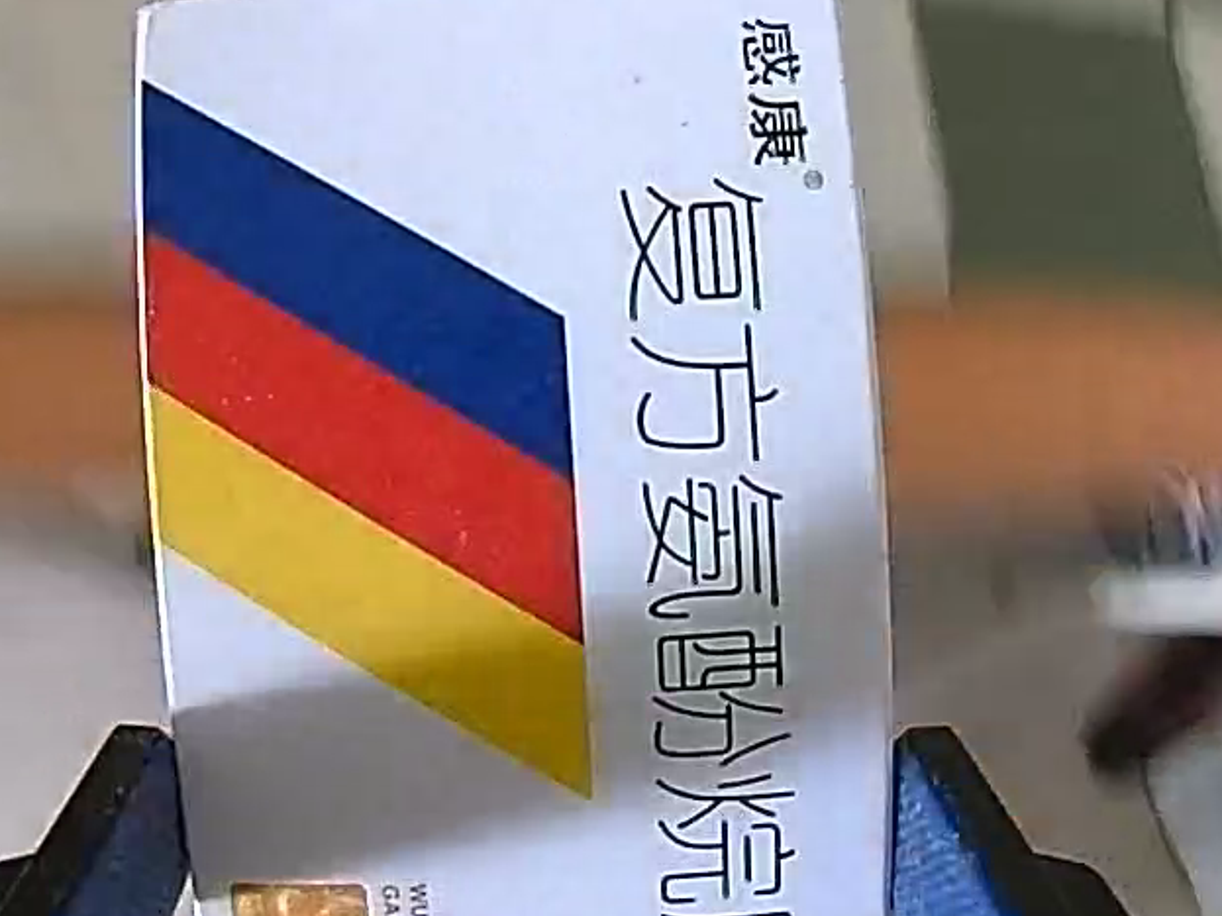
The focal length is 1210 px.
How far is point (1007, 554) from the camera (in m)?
0.975
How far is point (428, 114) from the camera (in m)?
0.111
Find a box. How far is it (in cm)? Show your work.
Location: (503, 271)
Edges: (166, 650), (884, 602)
Apparent span = sqrt((884 - 166)**2 + (650 - 602)**2) = 720 px
Actual span ~ 6.9 cm
Depth = focal length * actual span / apparent span = 1210 * 6.9 / 720 = 11.6 cm
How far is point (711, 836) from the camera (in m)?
0.108
